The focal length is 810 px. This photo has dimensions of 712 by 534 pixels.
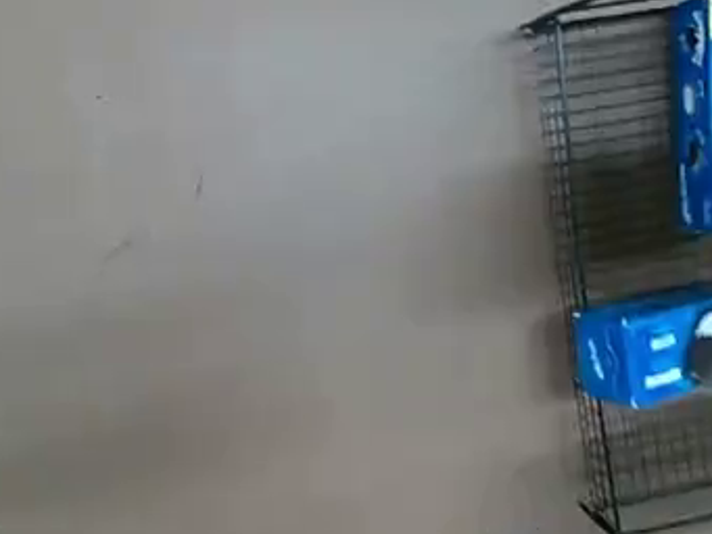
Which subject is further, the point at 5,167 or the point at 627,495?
the point at 627,495

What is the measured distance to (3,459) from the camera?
24.01 inches

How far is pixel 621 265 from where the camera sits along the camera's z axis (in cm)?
65.9

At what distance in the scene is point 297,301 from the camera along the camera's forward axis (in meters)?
0.627

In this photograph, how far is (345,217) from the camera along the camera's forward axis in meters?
0.624

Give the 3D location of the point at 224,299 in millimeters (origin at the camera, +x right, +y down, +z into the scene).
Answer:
(-102, 25, 619)

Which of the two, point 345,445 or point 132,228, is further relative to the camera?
point 345,445

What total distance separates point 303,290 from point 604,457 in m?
0.270

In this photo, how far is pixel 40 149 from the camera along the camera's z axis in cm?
58.7

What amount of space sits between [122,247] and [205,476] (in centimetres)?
19.3

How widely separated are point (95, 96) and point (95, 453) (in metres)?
0.274

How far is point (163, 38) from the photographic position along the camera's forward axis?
59.0 cm

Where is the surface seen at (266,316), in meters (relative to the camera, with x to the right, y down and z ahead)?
(-0.070, 0.038, 0.625)

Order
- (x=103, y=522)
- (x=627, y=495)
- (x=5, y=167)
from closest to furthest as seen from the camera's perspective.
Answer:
(x=5, y=167) → (x=103, y=522) → (x=627, y=495)

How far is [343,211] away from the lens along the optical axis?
0.624 m

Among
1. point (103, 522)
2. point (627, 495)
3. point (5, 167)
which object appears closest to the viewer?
point (5, 167)

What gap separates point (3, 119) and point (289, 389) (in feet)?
0.973

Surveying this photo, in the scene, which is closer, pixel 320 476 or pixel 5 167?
pixel 5 167

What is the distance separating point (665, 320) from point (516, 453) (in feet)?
0.570

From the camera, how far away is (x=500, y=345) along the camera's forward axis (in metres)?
0.654

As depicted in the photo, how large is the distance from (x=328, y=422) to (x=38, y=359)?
0.230m

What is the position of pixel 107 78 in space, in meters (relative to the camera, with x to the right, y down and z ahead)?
(-0.184, -0.140, 0.587)

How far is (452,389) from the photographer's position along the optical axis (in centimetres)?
65.3
